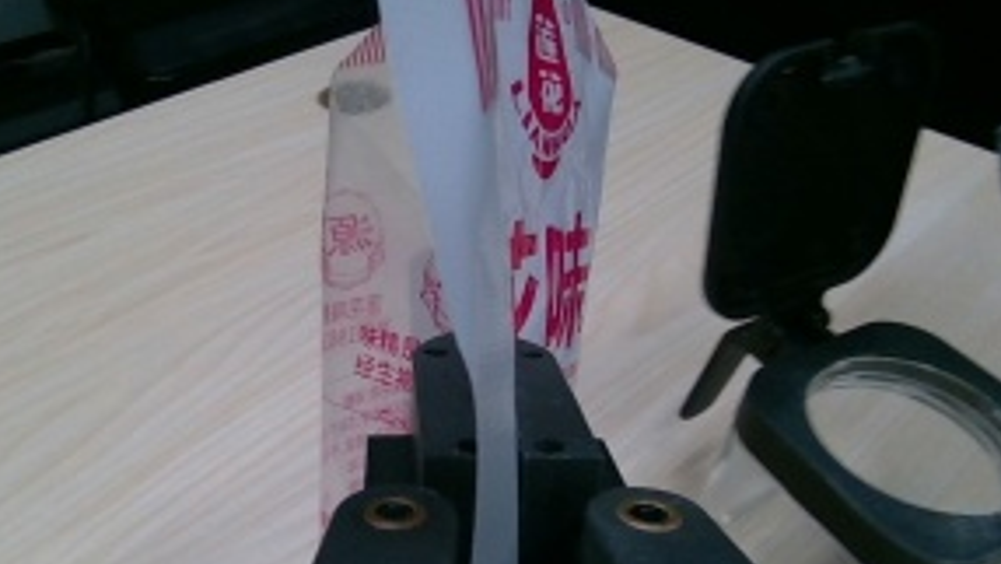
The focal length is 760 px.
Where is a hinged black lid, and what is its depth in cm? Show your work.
Location: (831, 99)
Opposite edges: (771, 318), (843, 43)
Span in the image = sqrt((843 - 771)^2 + (318 - 43)^2) = 284 px
True span: about 7.6 cm
Distance from the camera = focal length * true span / span in the image = 760 * 7.6 / 284 = 20.3 cm
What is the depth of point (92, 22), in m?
1.106
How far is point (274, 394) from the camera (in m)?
0.327
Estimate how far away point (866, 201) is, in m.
0.226
